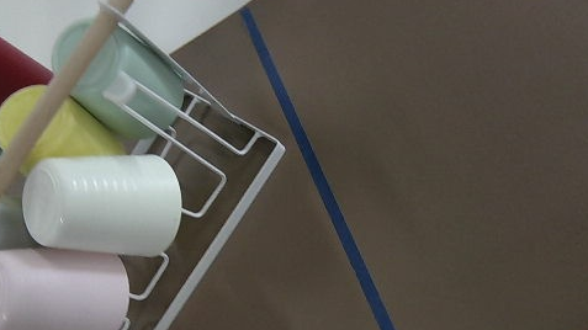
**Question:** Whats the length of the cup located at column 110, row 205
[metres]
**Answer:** 0.100 metres or so.

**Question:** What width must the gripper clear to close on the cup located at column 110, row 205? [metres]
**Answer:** 0.062 metres

